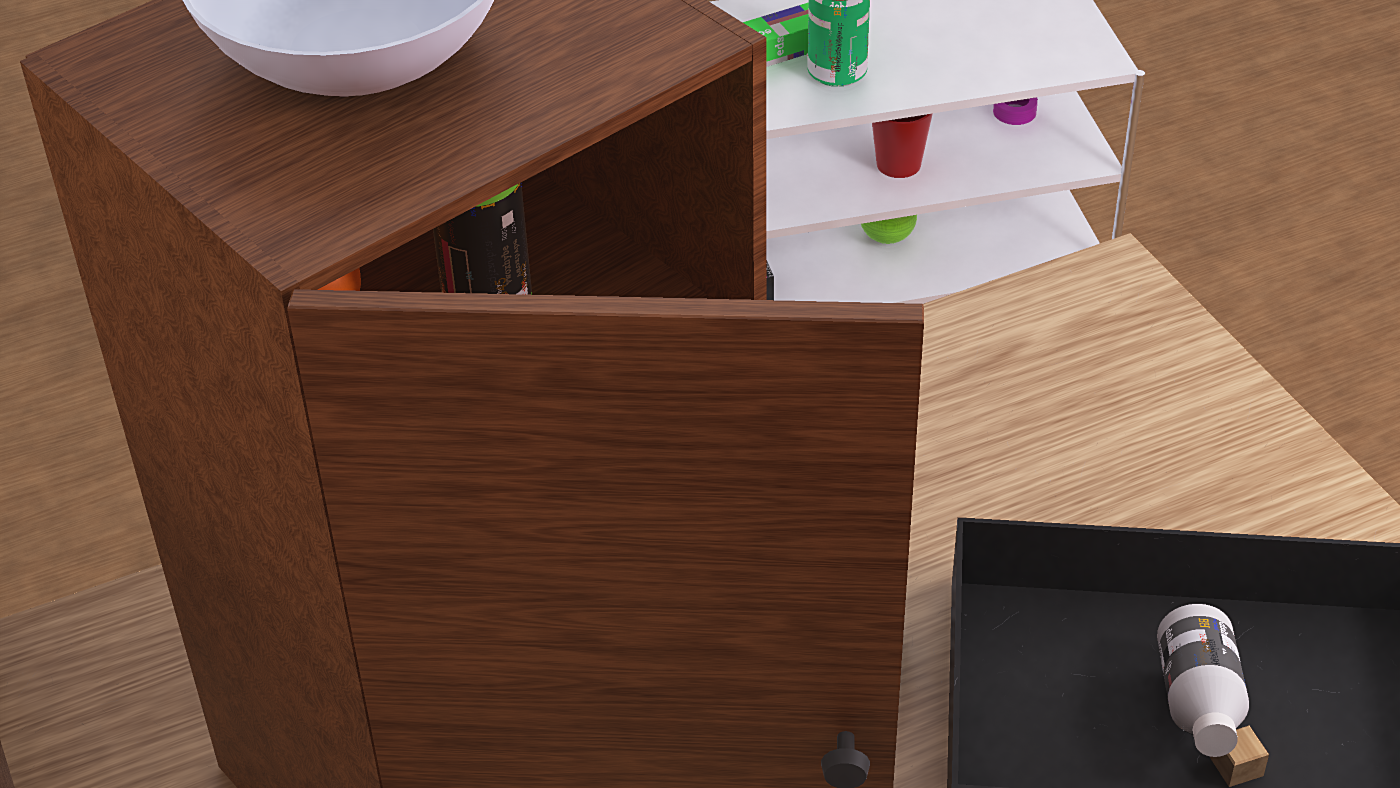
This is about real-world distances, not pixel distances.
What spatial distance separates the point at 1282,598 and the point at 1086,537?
169 millimetres

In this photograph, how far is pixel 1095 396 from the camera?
192.1 cm

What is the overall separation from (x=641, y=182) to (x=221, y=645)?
1.396 ft

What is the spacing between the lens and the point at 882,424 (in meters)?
1.087

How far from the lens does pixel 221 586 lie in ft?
4.600

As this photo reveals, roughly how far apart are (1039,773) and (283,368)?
74.9 centimetres

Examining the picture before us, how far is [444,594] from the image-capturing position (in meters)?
1.195

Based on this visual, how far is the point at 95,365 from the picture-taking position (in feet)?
10.471

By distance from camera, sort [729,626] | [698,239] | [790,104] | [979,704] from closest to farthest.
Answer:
[729,626]
[698,239]
[979,704]
[790,104]

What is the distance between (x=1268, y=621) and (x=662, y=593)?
2.361 feet

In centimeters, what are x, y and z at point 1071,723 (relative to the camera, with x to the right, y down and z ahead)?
(28.0, 24.9, 165.9)

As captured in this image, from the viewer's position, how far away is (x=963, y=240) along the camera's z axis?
105.55 inches

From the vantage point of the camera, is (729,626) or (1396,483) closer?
(729,626)

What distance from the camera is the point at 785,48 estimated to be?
2.465 metres

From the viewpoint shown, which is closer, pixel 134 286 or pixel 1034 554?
pixel 134 286

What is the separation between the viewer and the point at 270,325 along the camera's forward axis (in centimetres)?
109.9

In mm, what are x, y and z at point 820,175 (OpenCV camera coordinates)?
(140, -254, 2552)
